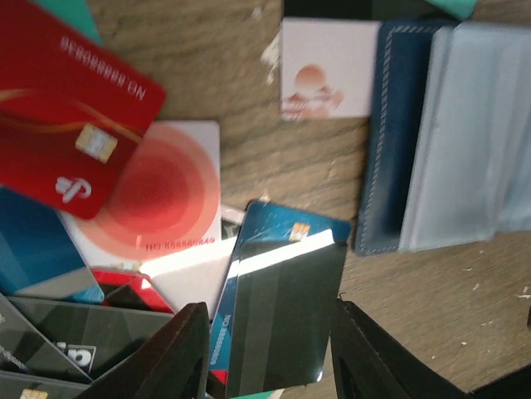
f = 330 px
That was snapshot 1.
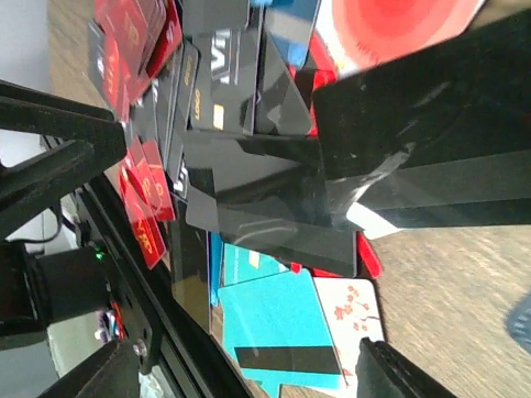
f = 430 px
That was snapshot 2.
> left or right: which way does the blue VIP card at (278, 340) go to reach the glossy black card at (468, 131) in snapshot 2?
right
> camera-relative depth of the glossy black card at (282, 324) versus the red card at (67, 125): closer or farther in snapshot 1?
farther
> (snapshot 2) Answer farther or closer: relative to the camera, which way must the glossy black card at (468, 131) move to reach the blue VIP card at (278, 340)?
farther
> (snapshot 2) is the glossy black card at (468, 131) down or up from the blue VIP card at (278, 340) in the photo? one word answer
up
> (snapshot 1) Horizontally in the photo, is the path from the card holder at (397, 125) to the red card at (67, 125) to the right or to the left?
left
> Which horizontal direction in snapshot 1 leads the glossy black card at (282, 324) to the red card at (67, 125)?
left
